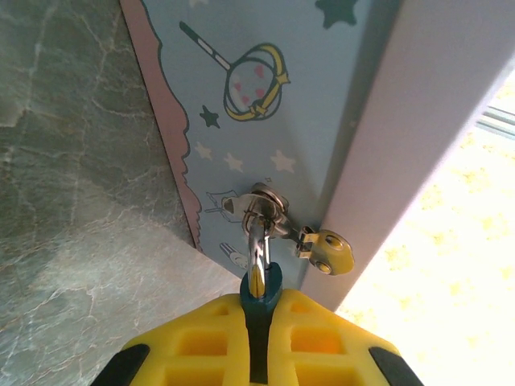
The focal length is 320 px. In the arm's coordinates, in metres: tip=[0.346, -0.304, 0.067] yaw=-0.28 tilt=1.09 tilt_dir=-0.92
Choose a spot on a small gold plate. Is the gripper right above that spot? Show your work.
Small gold plate: at (326, 251)
Spot straight below the gripper: (126, 223)
Offset right in the image: about 0.019 m
Offset up in the image: about 0.021 m (measured parallel to the ground, though from here the point appears below the landing spot)
Image right, in the arm's axes = (cos(yaw), sin(yaw)) = (cos(-0.28), sin(-0.28)) = (0.961, -0.276)
Image up, in the arm's axes = (-sin(yaw), cos(yaw)) = (0.276, 0.961)
Move = offset right * image right + offset up * image up = 0.019 * (0.961, -0.276) + 0.021 * (0.276, 0.961) = (0.024, 0.015) m
Goal = tip + move = (0.346, -0.304) + (0.024, 0.015) = (0.370, -0.289) m
Distance to move = sqrt(0.024^2 + 0.015^2) = 0.028 m
Lined up (within 0.02 m)? 0.028 >= 0.02, so no
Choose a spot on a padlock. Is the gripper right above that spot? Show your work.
Padlock: at (269, 283)
Spot straight below the gripper: (126, 223)
Offset right in the image: about 0.006 m
Offset up in the image: about 0.015 m (measured parallel to the ground, though from here the point appears below the landing spot)
Image right, in the arm's axes = (cos(yaw), sin(yaw)) = (cos(-0.28), sin(-0.28)) = (0.961, -0.276)
Image up, in the arm's axes = (-sin(yaw), cos(yaw)) = (0.276, 0.961)
Move = offset right * image right + offset up * image up = 0.006 * (0.961, -0.276) + 0.015 * (0.276, 0.961) = (0.010, 0.013) m
Goal = tip + move = (0.346, -0.304) + (0.010, 0.013) = (0.356, -0.291) m
Distance to move = sqrt(0.010^2 + 0.013^2) = 0.016 m
Lined up (within 0.02 m)? 0.016 < 0.02, so yes
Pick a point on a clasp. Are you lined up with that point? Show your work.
Clasp: at (269, 201)
Spot straight below the gripper: (126, 223)
Offset right in the image: about 0.020 m
Offset up in the image: about 0.029 m
Image right, in the arm's axes = (cos(yaw), sin(yaw)) = (cos(-0.28), sin(-0.28)) = (0.961, -0.276)
Image up, in the arm's axes = (-sin(yaw), cos(yaw)) = (0.276, 0.961)
Move = offset right * image right + offset up * image up = 0.020 * (0.961, -0.276) + 0.029 * (0.276, 0.961) = (0.027, 0.022) m
Goal = tip + move = (0.346, -0.304) + (0.027, 0.022) = (0.373, -0.282) m
Distance to move = sqrt(0.027^2 + 0.022^2) = 0.035 m
Lined up (within 0.02 m)? 0.035 >= 0.02, so no
